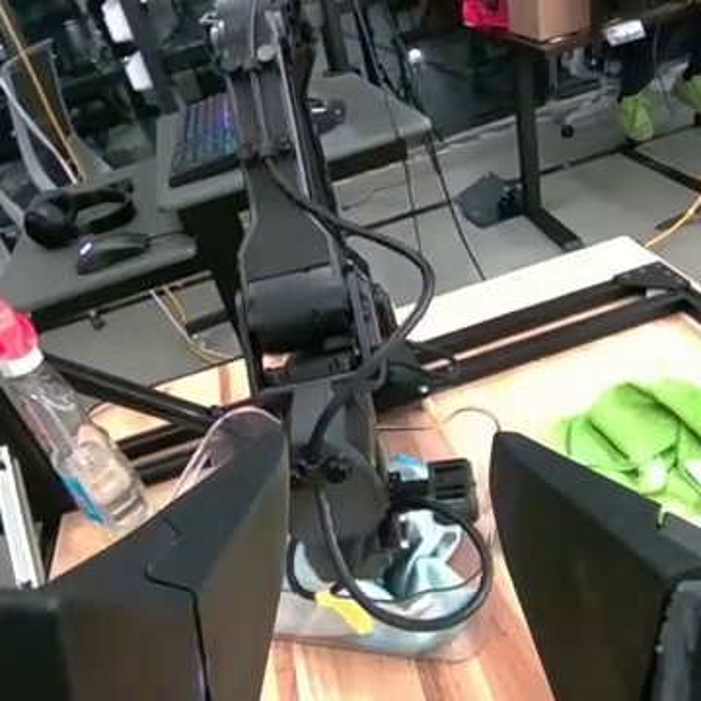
Does the cloth at (419, 573) lie on the left-hand or right-hand side of the gripper? Reply in plain English.
=> The cloth at (419, 573) is positioned to the gripper's right.
